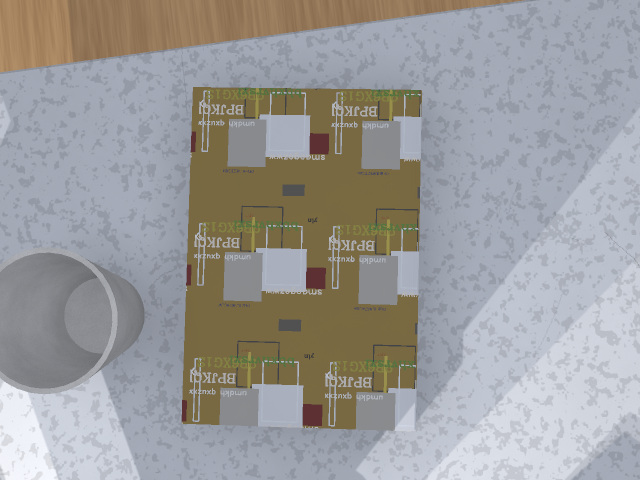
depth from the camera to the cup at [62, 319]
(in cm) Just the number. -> 57.5
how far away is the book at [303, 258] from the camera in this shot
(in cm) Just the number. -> 55.0
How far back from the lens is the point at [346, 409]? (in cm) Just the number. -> 54.3
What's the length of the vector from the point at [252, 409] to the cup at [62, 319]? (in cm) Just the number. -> 14.3
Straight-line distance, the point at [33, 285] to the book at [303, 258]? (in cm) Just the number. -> 16.6
